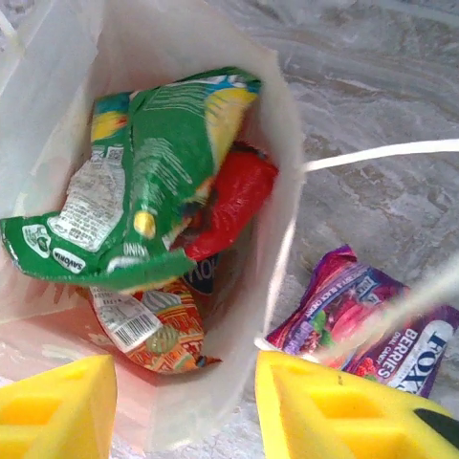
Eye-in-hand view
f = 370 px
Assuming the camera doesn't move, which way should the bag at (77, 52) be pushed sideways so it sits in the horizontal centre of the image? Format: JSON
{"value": "right"}
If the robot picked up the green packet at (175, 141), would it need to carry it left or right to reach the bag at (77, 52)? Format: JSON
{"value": "left"}
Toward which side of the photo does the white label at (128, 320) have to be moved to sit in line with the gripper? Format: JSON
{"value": "right"}
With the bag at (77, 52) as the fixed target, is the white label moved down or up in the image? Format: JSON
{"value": "up"}
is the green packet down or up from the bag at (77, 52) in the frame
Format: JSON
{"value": "down"}
